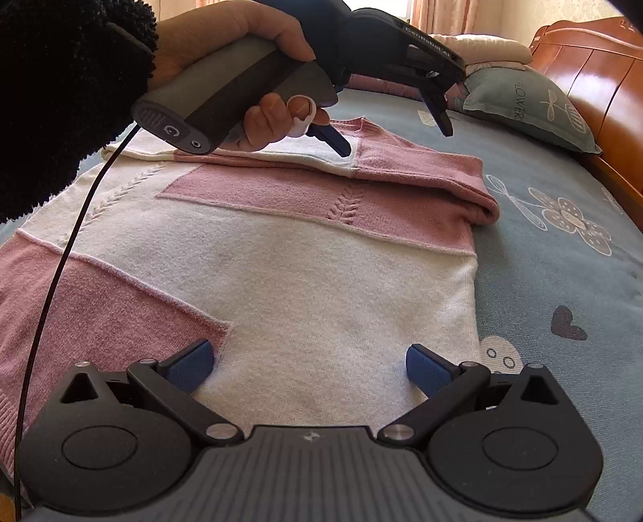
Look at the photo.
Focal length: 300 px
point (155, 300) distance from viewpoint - 166 millimeters
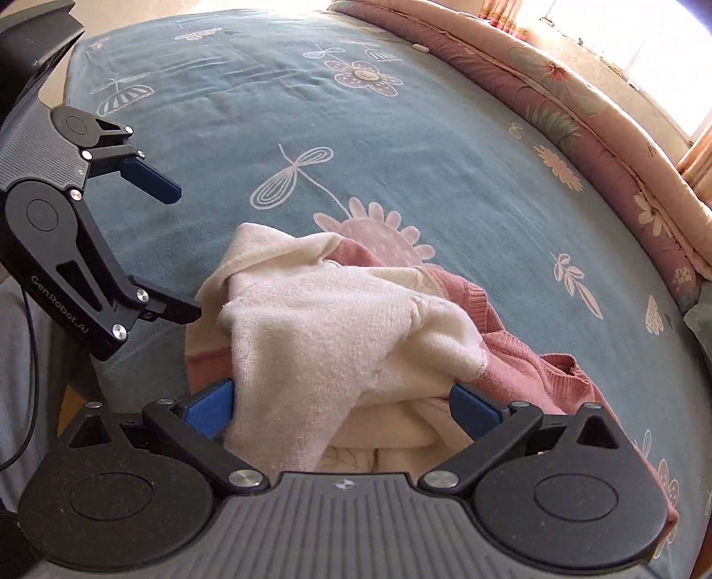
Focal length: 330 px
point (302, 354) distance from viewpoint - 139 millimeters
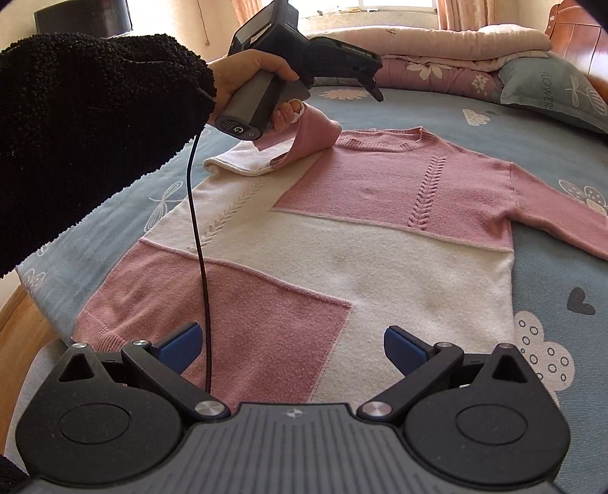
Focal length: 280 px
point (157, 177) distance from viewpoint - 517 millimeters
